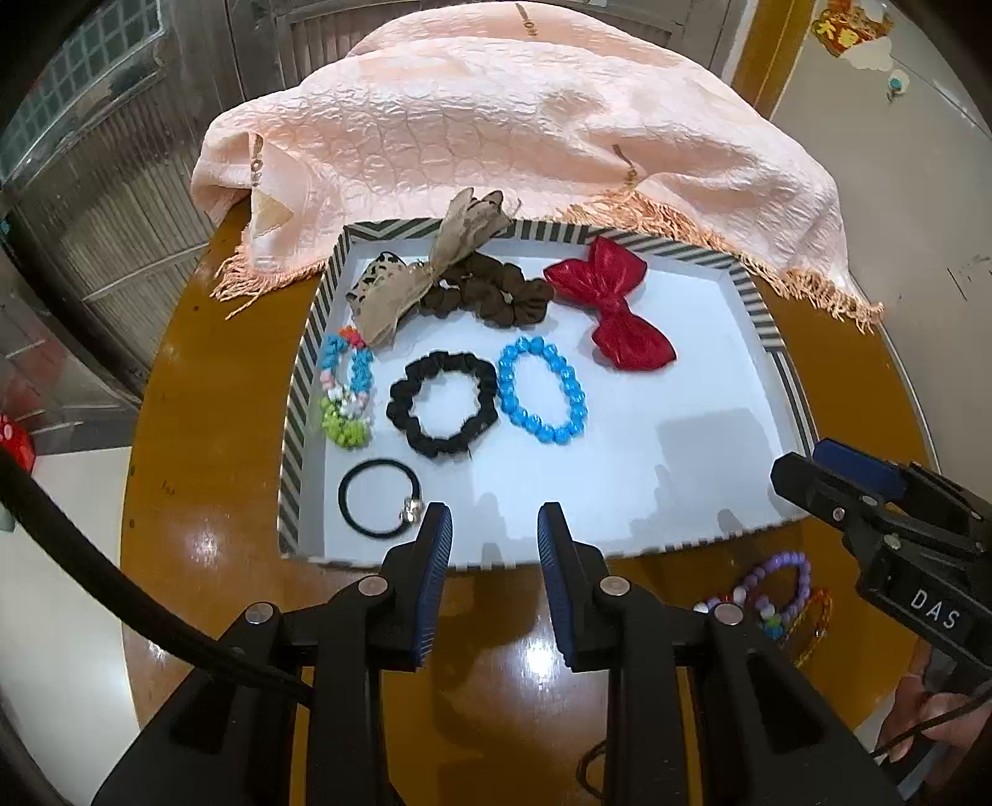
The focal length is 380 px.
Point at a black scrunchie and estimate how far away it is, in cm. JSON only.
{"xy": [439, 362], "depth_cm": 22.1}
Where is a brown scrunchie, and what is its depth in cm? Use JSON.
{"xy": [480, 284], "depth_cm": 22.7}
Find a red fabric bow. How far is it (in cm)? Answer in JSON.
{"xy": [601, 281], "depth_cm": 24.9}
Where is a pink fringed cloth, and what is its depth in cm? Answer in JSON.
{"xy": [539, 101], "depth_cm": 24.6}
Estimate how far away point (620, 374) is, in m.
0.24
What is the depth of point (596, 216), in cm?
31.2
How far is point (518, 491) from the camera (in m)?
0.20
